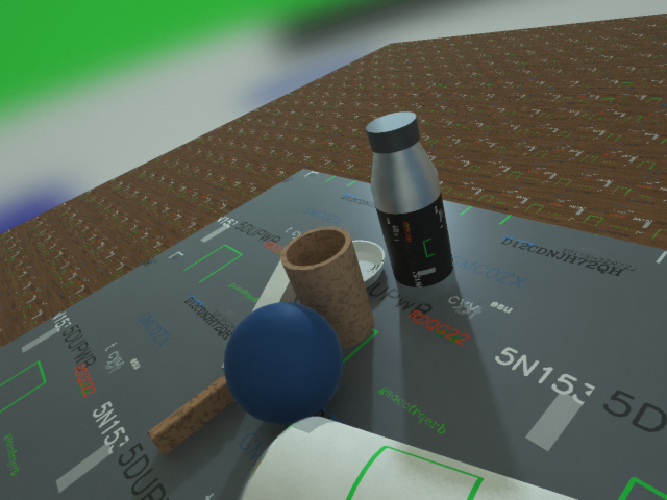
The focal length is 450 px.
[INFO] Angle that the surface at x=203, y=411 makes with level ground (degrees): 90
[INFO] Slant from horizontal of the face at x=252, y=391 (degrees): 67
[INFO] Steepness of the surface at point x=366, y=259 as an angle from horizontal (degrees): 0
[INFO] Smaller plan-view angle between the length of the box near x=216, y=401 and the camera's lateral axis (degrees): 39
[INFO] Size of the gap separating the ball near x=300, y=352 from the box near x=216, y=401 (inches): 0.5
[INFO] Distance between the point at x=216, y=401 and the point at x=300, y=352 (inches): 3.4
